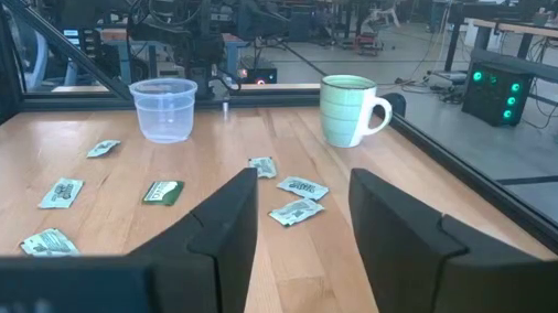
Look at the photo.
the mug located at [347, 110] width, estimated:
4.4 inches
the mug located at [347, 110] depth (from camera):
21.9 inches
